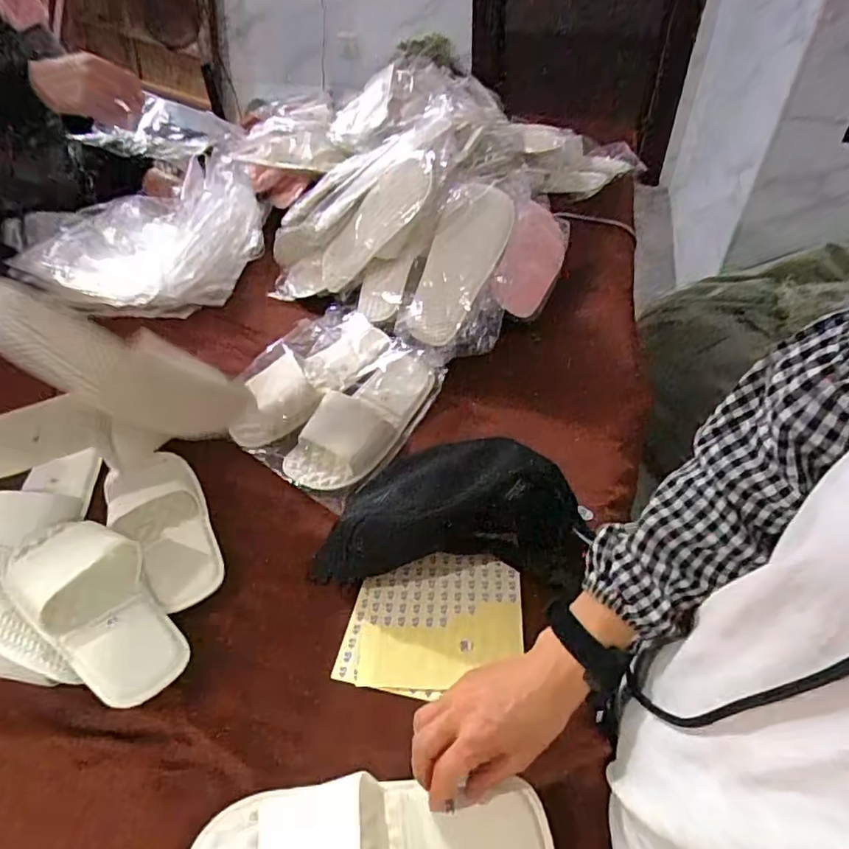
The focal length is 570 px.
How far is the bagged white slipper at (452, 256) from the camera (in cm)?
80.1
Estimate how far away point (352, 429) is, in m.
0.704
